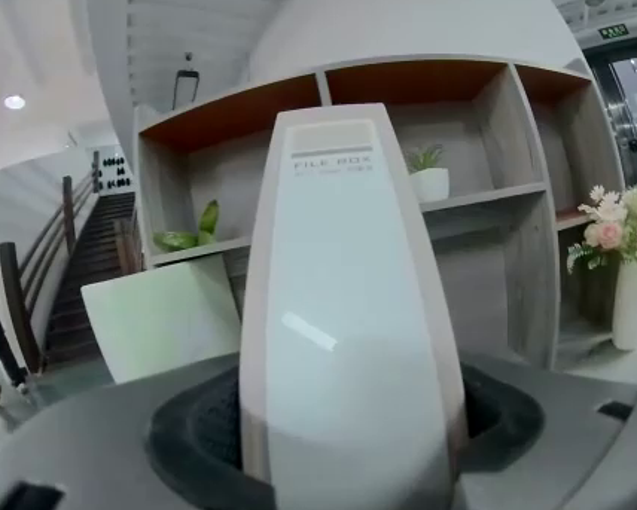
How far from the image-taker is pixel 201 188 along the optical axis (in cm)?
42.1

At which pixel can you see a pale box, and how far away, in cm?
[162,315], 25.2 cm

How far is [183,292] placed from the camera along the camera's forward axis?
0.294m

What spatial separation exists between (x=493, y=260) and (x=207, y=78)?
2.823 meters

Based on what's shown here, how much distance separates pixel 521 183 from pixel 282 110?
16.67 inches

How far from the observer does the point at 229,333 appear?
37.9 cm

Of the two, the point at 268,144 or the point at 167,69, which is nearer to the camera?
the point at 268,144

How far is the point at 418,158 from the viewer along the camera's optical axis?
286 millimetres

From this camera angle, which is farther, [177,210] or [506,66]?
[177,210]

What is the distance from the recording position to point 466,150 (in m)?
0.354

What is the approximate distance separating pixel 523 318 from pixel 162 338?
59.0cm

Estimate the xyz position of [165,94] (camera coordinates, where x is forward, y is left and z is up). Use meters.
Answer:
(1.891, 1.717, 1.700)

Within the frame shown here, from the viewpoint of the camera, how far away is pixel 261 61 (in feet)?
4.927

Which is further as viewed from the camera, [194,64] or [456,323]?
[194,64]

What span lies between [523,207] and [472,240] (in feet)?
0.367

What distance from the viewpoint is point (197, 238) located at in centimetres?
36.9

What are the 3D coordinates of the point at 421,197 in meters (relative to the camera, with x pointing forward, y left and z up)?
(0.294, -0.148, 0.083)

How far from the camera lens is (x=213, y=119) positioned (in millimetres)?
315
